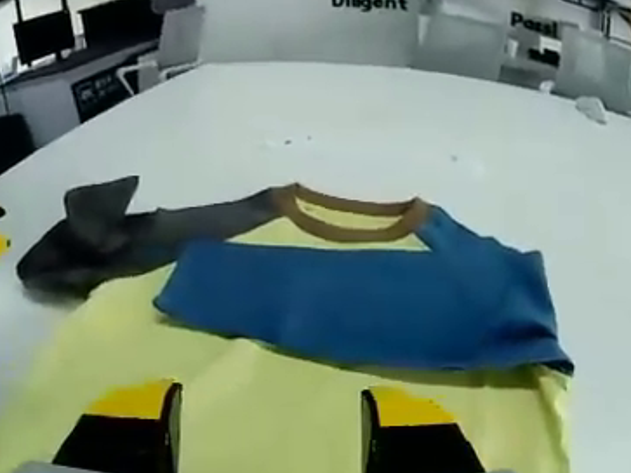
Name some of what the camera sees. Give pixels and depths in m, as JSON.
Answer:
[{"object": "yellow shirt", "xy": [277, 465], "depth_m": 0.163}, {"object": "blue sleeve", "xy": [383, 298], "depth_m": 0.253}]

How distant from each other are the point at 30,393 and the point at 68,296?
9.8 centimetres

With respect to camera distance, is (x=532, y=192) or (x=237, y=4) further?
(x=237, y=4)

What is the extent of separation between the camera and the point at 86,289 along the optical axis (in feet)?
0.850

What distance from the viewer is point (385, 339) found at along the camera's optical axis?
0.224m

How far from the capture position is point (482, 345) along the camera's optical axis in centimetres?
21.0

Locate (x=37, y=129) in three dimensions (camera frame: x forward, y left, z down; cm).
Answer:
(181.2, 179.4, -69.8)

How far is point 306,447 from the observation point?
0.172m

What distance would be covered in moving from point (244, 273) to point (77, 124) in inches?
83.53

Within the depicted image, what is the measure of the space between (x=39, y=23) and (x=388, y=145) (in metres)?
2.921

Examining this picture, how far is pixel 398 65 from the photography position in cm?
238.0

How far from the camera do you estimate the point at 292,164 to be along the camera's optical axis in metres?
0.436

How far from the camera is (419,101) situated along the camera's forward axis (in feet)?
2.158

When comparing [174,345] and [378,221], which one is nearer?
[174,345]

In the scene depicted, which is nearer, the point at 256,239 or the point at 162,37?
the point at 256,239

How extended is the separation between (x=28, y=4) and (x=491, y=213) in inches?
210.31

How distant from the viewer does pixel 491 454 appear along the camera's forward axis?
0.162 m

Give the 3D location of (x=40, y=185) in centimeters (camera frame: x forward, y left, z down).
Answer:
(41.7, 39.3, -7.2)
